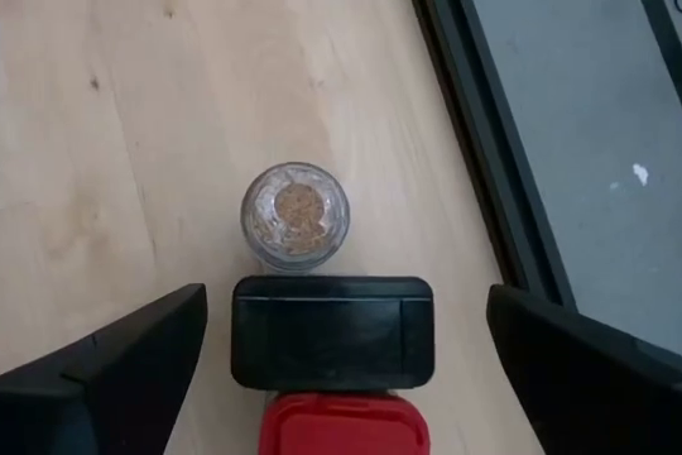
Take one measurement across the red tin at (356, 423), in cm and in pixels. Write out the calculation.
True size ≈ 4.6 cm
Edge pixels: (263, 423), (426, 423)
Size in pixels = 426 − 263 = 163 px
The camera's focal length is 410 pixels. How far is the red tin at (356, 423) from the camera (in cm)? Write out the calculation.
Depth = focal length × true size ÷ size in pixels = 410 × 4.6 ÷ 163 = 11.6 cm
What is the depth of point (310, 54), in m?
0.21
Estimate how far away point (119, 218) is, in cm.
19.3
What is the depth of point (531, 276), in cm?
18.8
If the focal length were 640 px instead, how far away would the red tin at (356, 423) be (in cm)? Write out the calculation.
Depth = focal length × true size ÷ size in pixels = 640 × 4.6 ÷ 163 = 18.1 cm
